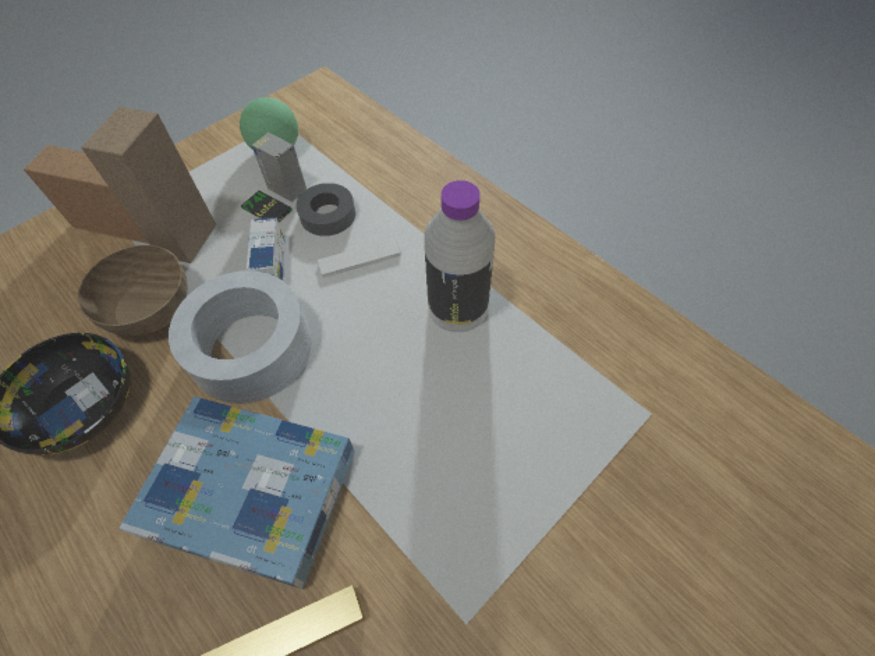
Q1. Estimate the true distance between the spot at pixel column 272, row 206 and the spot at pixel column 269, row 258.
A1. 11 cm.

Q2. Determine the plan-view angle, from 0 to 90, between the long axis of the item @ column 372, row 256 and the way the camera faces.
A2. 72°.

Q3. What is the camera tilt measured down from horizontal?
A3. 58°.

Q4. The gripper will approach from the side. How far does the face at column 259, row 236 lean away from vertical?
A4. 90°.

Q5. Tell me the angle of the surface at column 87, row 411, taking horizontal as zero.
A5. 0°.

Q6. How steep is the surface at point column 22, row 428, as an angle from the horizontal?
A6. 40°.

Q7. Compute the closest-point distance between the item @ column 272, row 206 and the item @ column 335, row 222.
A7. 1 cm.

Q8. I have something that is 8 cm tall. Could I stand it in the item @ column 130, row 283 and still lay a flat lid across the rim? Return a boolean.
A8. False

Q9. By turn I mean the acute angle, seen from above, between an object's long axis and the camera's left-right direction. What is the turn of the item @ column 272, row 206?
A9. 34°.

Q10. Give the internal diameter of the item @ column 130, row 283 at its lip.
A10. 9 cm.

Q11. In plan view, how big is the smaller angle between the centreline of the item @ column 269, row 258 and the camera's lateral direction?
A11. 84°.

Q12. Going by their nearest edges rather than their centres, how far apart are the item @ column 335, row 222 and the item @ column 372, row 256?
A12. 3 cm.

